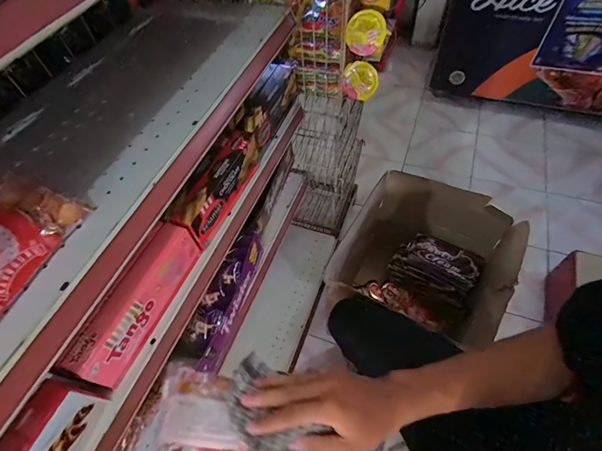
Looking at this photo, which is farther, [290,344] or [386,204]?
[386,204]

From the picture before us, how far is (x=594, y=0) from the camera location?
1.13 meters

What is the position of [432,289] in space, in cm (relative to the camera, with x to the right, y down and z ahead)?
(41.9, 20.3, 108.0)

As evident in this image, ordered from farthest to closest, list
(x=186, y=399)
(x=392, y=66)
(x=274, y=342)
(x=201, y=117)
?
(x=392, y=66) → (x=274, y=342) → (x=201, y=117) → (x=186, y=399)

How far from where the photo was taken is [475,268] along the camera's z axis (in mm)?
1044

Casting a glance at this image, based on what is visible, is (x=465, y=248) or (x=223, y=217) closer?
(x=223, y=217)

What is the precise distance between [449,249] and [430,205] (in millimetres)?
203

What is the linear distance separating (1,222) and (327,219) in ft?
3.46

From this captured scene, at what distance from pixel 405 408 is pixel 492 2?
1.53m

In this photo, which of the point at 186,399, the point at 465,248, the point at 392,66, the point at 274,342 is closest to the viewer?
the point at 186,399

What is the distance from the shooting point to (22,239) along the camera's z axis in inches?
12.60

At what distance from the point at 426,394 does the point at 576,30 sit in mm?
1559

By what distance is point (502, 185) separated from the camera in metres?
1.45

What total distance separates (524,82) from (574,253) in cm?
87.3

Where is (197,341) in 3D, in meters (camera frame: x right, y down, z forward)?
(-0.210, 0.237, 0.689)

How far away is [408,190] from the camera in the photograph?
1020 millimetres

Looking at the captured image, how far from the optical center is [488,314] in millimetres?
836

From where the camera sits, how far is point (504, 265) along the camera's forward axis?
2.666 feet

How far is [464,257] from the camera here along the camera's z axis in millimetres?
1062

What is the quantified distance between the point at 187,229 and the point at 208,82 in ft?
0.71

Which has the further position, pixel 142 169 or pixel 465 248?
pixel 465 248

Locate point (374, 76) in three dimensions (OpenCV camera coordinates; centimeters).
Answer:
(15.4, -31.3, 71.1)

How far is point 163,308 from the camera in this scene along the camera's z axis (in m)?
0.49
